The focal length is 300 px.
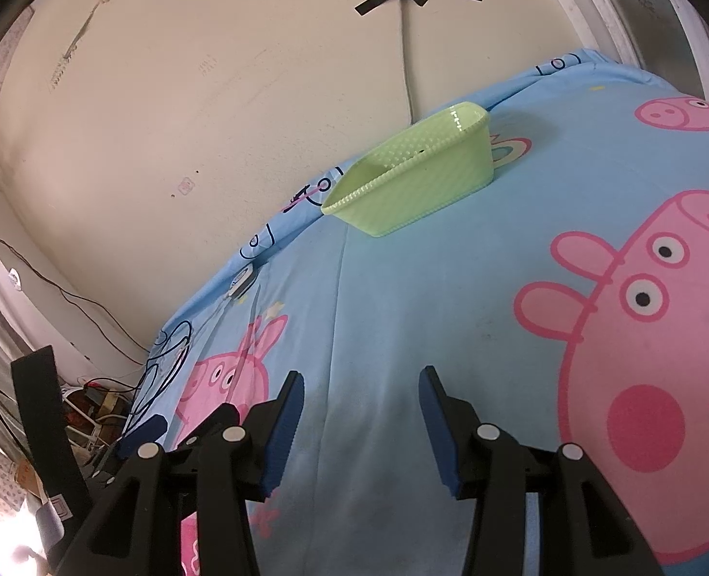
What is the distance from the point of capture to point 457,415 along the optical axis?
84 mm

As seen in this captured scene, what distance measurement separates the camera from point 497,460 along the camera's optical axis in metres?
0.061

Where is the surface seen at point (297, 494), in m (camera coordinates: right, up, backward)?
(-0.032, -0.111, -0.130)

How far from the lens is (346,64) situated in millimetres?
348

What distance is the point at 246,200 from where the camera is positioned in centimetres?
48.2

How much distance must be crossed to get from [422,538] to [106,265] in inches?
32.59

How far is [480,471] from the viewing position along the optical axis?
6.3 centimetres

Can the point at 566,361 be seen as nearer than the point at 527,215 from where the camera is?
Yes

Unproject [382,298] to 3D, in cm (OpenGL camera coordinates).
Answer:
(1.9, -0.7, -20.7)

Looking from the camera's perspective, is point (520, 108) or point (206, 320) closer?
point (520, 108)

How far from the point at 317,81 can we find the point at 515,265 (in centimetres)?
39.5

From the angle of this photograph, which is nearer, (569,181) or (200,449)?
(200,449)

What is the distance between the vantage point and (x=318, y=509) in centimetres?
11.6

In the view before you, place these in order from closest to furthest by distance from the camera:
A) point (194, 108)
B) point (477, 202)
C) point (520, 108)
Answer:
1. point (477, 202)
2. point (520, 108)
3. point (194, 108)

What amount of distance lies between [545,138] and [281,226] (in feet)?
1.287

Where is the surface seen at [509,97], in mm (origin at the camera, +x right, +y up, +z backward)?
(222, 281, -322)

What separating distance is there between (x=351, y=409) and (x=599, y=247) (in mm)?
163

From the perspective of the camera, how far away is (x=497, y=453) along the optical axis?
63 mm

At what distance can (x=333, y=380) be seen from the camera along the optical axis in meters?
0.178

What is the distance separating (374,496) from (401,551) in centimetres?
3.0

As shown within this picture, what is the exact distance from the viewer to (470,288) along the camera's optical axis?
160mm

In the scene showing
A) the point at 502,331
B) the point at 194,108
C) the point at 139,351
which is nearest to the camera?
the point at 502,331

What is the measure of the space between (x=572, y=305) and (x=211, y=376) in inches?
13.82
